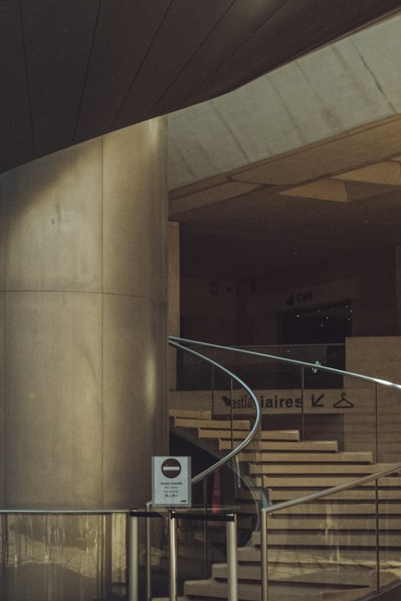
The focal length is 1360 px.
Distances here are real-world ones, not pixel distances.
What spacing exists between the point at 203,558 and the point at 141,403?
5.29 ft

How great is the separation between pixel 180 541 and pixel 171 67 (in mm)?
4352

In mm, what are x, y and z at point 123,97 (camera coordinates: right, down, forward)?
(-677, -1785, 11893)

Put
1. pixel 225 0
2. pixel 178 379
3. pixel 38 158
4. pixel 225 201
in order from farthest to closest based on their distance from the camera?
1. pixel 225 201
2. pixel 178 379
3. pixel 38 158
4. pixel 225 0

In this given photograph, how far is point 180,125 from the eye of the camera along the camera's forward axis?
2562 centimetres

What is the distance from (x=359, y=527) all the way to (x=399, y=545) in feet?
2.82

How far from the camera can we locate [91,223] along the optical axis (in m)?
13.3

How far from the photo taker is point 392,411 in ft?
66.7

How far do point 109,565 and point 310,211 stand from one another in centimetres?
1971

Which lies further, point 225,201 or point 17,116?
point 225,201

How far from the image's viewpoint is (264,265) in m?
42.7

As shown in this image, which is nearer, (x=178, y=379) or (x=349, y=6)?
(x=349, y=6)

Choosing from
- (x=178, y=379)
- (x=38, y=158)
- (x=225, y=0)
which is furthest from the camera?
(x=178, y=379)

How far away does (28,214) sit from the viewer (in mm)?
13126

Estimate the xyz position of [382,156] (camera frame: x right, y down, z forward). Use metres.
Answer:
(3.34, -2.65, 25.19)

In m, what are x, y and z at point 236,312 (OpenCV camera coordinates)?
(1.22, 0.38, 46.26)

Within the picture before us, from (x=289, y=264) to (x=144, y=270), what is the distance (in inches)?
1149

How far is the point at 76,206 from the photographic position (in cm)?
1322

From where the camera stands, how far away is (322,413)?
2191 centimetres

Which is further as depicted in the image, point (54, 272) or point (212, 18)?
point (54, 272)

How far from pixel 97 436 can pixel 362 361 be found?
65.7 ft

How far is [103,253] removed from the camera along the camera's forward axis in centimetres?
1330

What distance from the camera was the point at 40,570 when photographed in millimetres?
12552
